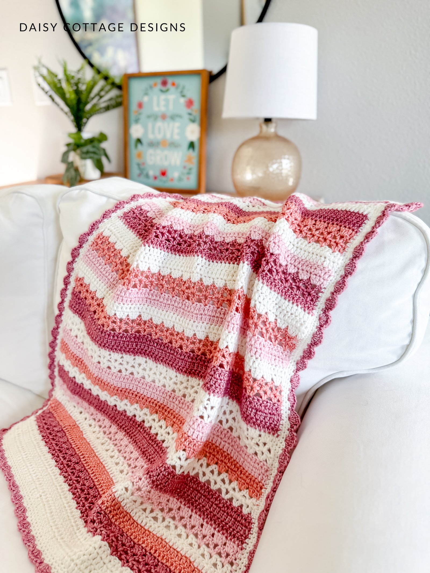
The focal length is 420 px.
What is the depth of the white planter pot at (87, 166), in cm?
159.7
